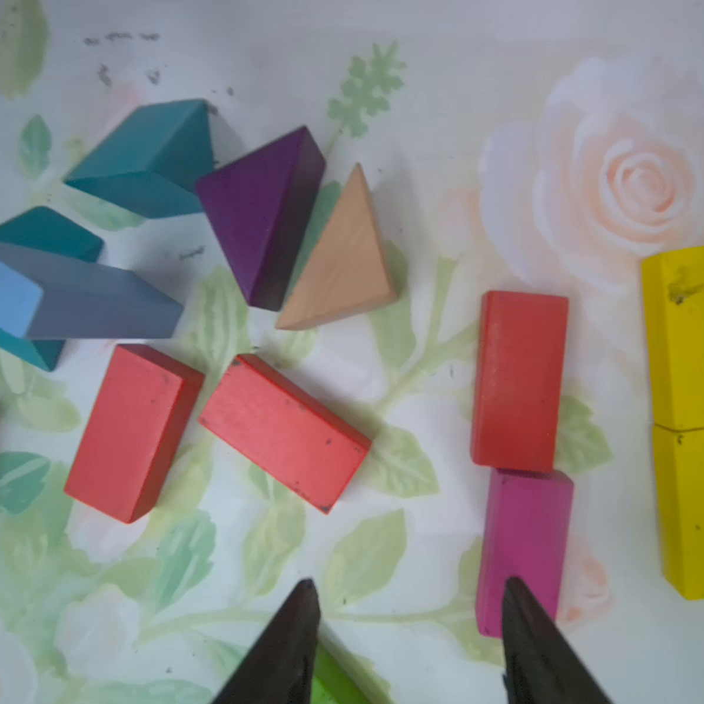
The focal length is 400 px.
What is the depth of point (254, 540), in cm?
16.9
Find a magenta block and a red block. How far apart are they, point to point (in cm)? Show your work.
Magenta block: pixel (524, 544), depth ≈ 14.8 cm
Red block: pixel (520, 380), depth ≈ 14.4 cm
Difference across the image ≈ 5.7 cm
Depth difference = 14.8 − 14.4 = 0.4 cm
Straight-line distance = √(difference across the image² + depth difference²) = √(5.7² + 0.4²) = 5.7 cm
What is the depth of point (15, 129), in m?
0.159
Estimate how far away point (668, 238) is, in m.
0.152
